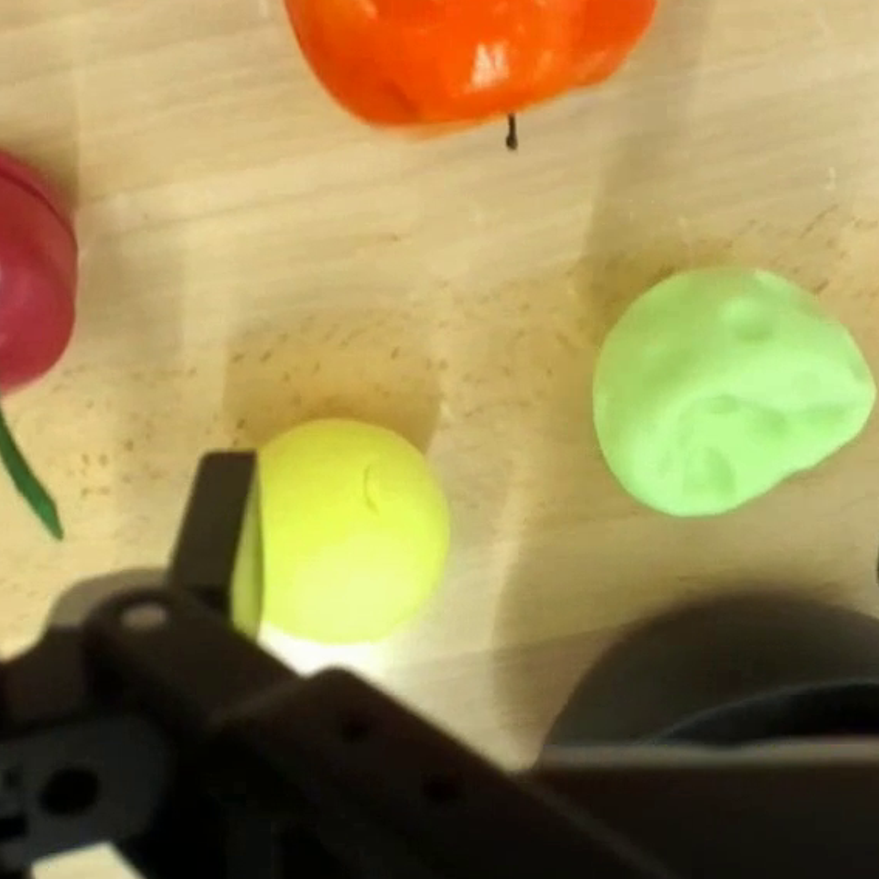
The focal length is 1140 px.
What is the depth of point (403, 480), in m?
0.284
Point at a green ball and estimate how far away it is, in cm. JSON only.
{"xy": [735, 387], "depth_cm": 25.9}
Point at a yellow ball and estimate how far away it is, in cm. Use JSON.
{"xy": [350, 495], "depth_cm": 27.7}
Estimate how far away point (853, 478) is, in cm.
32.7
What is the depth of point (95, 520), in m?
0.322
